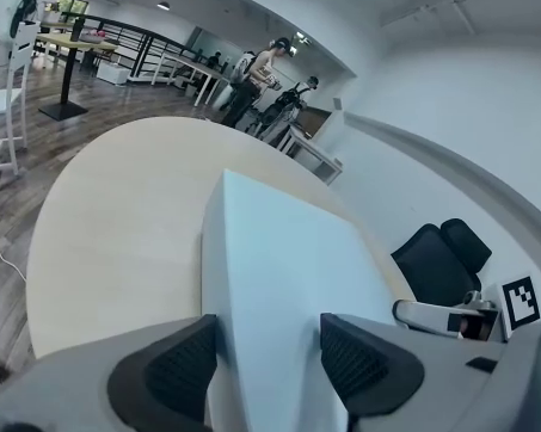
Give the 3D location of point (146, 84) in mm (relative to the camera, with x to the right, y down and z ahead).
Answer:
(-2439, -2667, 2727)

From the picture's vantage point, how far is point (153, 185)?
9.27 inches

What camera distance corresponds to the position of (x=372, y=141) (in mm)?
1972

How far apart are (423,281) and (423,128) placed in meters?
1.261

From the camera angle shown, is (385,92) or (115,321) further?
(385,92)

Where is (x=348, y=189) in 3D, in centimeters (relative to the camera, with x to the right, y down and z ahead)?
(90.3, -31.9, 201.4)

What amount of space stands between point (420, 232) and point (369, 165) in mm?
1141

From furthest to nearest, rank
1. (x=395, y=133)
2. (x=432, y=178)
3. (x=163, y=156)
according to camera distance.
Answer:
(x=395, y=133), (x=432, y=178), (x=163, y=156)

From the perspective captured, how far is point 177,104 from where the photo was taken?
2.740 m

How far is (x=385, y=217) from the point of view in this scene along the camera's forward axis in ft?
4.574

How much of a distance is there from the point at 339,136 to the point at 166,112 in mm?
2696

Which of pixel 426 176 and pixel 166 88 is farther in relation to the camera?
pixel 166 88

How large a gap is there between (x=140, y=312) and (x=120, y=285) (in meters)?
0.031

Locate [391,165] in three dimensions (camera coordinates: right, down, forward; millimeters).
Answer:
(1176, -507, 1562)

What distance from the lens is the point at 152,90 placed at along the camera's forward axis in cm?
265.0

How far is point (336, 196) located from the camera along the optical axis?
846 millimetres

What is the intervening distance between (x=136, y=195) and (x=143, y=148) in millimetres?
124

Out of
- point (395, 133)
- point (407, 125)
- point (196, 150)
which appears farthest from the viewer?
point (395, 133)

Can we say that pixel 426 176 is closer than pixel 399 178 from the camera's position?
Yes

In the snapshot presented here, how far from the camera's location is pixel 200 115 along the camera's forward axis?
2.930m

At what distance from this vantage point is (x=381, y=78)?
6.811 feet

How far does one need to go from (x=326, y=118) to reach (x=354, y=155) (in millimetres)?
1595

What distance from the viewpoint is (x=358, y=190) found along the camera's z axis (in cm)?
183.7
